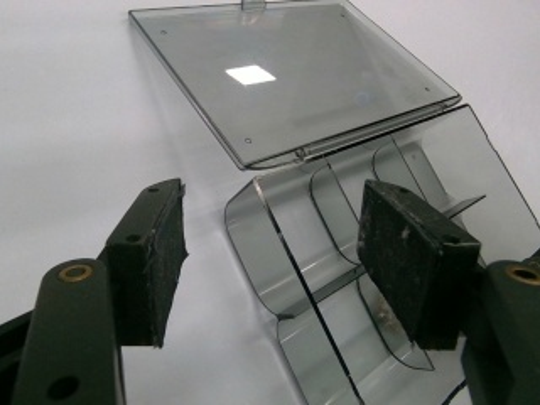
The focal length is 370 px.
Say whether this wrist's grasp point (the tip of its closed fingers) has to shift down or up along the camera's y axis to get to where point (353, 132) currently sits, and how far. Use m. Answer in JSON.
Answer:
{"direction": "up", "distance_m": 0.038}

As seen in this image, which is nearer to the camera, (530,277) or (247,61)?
(530,277)

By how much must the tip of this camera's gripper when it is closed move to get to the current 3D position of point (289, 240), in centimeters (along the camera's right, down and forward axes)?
(1.1, 1.9, 9.3)

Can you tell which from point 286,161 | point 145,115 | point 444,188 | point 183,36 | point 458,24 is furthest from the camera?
point 458,24

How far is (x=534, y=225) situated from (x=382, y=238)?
0.202m

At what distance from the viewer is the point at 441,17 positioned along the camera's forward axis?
0.374 metres

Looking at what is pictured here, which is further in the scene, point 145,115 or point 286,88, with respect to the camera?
point 286,88

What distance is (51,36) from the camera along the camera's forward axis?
0.583 ft

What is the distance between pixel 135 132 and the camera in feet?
0.599

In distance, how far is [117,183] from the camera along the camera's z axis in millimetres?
170

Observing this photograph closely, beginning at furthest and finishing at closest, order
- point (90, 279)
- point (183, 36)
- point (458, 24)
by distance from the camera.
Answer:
point (458, 24) > point (183, 36) > point (90, 279)

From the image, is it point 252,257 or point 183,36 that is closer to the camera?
point 252,257

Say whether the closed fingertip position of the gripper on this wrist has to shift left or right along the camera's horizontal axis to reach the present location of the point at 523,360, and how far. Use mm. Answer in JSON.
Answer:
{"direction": "right", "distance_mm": 37}

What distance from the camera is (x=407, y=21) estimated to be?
34.3 cm

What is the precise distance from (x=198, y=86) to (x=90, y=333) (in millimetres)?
182

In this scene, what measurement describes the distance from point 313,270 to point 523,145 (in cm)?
28.3

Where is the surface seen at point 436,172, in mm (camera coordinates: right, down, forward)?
(123, -22, 286)

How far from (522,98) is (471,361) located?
413 mm

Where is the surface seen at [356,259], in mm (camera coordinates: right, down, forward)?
(51, 33, 222)

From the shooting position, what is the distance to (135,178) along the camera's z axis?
17.5 centimetres

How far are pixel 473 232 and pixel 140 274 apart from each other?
0.267m

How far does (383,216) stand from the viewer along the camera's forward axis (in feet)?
0.310

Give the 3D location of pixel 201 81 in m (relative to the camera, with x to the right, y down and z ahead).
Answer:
(-0.040, -0.071, 0.212)

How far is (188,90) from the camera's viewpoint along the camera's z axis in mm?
178

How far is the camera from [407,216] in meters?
0.085

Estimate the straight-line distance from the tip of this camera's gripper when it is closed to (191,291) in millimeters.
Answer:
80

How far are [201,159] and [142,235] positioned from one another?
0.129m
